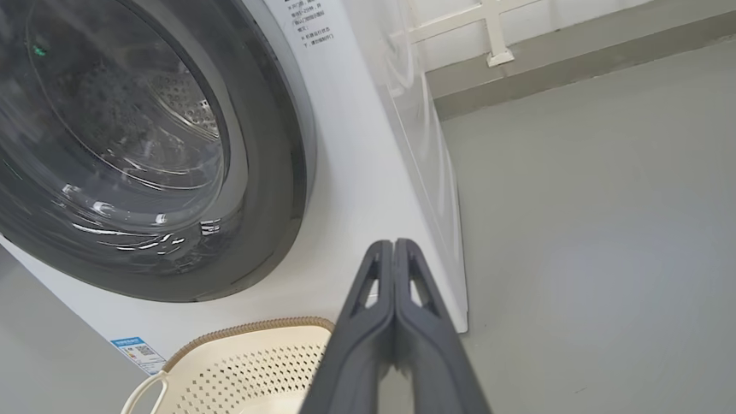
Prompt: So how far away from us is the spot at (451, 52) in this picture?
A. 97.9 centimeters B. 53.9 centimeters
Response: A

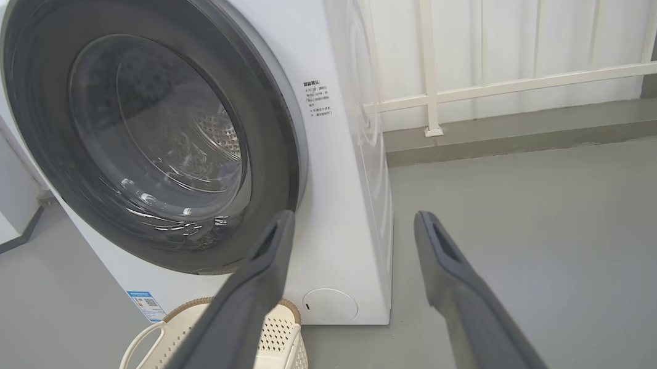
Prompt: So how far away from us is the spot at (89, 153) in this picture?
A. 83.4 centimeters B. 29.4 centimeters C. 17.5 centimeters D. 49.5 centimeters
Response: D

